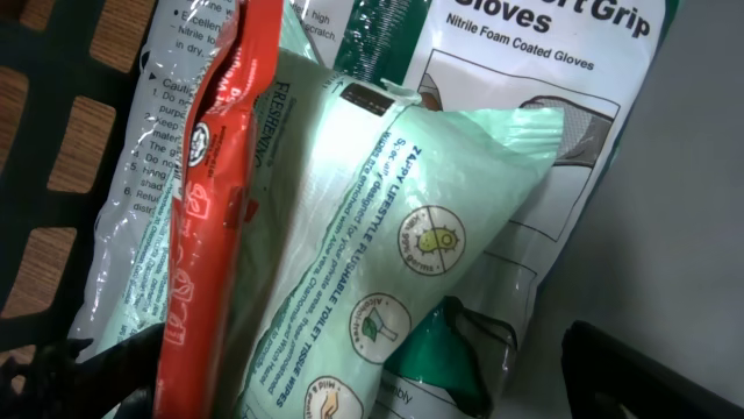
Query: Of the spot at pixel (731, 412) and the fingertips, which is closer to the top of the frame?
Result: the fingertips
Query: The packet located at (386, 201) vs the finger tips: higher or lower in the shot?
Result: higher
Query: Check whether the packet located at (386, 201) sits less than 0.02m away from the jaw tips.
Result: no
